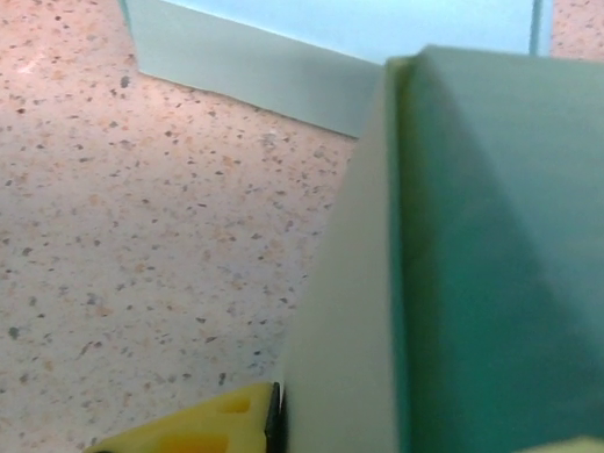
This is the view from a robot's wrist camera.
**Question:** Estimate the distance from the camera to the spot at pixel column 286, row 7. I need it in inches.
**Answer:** 6.2 inches

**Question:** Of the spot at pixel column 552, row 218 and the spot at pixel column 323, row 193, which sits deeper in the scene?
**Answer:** the spot at pixel column 323, row 193

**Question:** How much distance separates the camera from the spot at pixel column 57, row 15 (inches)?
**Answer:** 7.4 inches

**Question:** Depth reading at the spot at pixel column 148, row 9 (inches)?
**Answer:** 6.1 inches

